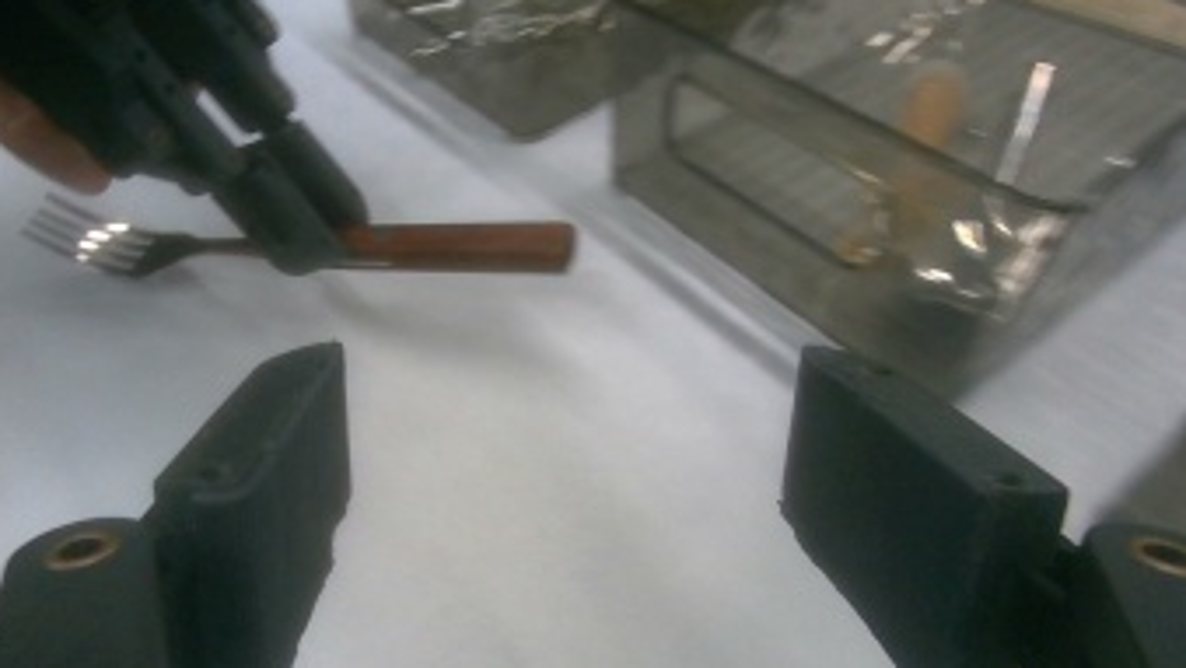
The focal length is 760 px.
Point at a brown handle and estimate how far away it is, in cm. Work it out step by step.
Pixel: (446, 246)
Endpoints: (348, 246), (572, 246)
Size in pixels = 572 - 348 = 224 px
Actual size ≈ 7.1 cm
Distance from the camera = focal length * actual size / size in pixels = 760 * 7.1 / 224 = 24.1 cm
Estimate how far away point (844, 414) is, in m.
0.087
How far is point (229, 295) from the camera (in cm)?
27.6
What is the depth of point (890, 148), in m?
0.186
